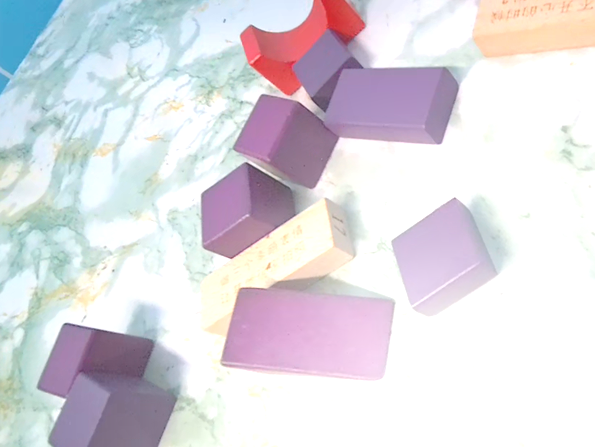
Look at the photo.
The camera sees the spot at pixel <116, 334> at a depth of 11 inches.
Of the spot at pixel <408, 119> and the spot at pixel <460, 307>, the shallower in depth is the spot at pixel <460, 307>.
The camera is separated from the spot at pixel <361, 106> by 9 inches.
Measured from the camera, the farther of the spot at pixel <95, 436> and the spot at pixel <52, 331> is the spot at pixel <52, 331>.
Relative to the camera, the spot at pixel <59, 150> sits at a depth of 18 inches.
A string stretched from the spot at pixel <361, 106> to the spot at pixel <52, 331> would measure 10 inches.
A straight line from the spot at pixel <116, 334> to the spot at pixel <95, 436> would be 2 inches long.
